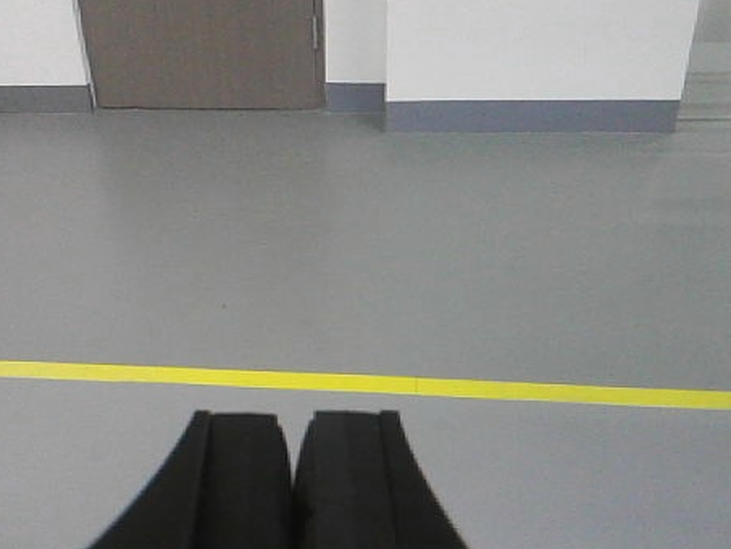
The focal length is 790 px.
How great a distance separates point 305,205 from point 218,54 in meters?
0.981

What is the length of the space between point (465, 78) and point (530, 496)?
5.594ft

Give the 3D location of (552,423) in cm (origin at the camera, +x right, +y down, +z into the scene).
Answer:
(33.1, 26.6, 146.6)

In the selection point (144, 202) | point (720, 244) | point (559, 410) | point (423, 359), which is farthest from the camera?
point (144, 202)

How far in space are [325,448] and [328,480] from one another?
0.073ft

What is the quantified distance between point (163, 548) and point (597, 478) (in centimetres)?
135.1

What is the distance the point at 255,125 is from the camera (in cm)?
286.7

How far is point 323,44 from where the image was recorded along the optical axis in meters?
2.894

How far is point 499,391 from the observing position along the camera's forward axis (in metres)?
1.546

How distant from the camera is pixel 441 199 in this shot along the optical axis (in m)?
2.291

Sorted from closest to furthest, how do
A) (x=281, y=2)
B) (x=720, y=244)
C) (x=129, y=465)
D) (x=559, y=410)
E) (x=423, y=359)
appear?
(x=129, y=465) → (x=559, y=410) → (x=423, y=359) → (x=720, y=244) → (x=281, y=2)

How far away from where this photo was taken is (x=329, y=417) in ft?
0.531

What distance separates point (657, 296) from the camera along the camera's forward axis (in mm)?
1835

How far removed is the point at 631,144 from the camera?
2.629 metres

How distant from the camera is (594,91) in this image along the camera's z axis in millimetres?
2687

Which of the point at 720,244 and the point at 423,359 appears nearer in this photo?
the point at 423,359

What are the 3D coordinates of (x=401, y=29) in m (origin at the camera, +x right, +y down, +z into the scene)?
(0.115, -0.802, 2.627)

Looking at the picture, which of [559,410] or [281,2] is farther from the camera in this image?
[281,2]

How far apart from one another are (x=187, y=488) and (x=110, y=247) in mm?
2068

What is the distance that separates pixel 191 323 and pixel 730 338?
112.2 cm

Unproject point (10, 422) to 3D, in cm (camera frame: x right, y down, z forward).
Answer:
(-66.7, 27.8, 146.4)

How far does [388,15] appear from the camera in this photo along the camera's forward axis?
2.607m

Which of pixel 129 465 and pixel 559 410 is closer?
pixel 129 465
